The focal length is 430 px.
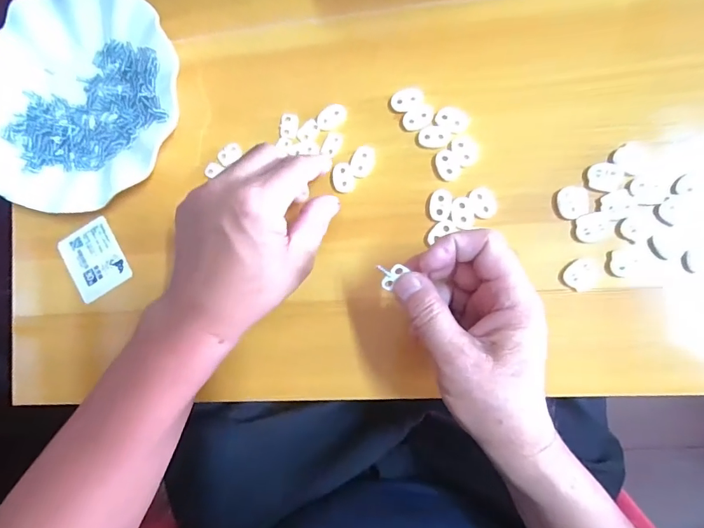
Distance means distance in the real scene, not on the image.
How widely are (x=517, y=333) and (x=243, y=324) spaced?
0.521ft

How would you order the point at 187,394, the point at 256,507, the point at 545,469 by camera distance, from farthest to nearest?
the point at 256,507
the point at 187,394
the point at 545,469

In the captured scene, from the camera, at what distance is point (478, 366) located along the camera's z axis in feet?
0.756

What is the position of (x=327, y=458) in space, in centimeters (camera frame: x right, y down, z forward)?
(-2.1, 17.4, 38.5)

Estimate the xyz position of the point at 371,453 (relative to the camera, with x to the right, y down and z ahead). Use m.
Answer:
(0.018, 0.170, 0.388)

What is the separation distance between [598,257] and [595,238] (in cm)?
1.3

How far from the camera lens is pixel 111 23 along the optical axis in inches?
14.20

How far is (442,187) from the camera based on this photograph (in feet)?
1.050

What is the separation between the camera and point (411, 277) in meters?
0.258

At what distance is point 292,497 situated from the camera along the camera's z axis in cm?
37.0

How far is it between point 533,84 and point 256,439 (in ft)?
1.204

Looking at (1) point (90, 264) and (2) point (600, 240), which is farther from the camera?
(1) point (90, 264)

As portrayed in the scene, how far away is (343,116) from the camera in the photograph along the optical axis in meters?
0.336

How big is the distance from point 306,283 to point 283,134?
119 mm

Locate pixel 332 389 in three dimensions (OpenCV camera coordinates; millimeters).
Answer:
(-14, 96, 331)

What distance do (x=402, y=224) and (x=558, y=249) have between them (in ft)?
0.370

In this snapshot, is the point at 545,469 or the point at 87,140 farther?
the point at 87,140

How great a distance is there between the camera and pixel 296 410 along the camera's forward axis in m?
0.393

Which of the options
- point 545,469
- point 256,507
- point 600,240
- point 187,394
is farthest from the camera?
point 256,507

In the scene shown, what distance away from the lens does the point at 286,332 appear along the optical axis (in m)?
0.334

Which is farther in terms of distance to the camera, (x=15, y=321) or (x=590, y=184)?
(x=15, y=321)

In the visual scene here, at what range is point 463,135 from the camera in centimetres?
32.0

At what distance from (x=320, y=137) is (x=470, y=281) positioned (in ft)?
0.541
